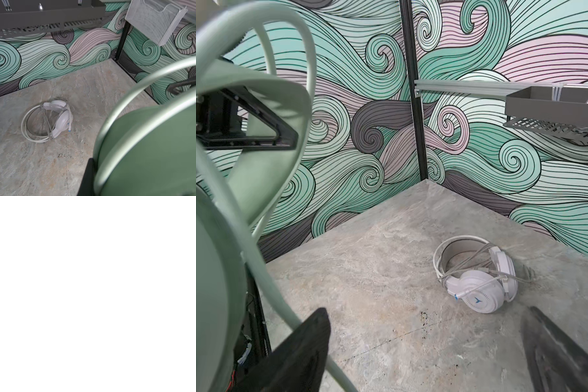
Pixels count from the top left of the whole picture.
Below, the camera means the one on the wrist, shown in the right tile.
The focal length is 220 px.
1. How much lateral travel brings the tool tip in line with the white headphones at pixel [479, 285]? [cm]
11.5 centimeters right
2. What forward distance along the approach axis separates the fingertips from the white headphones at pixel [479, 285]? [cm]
26.2 centimeters
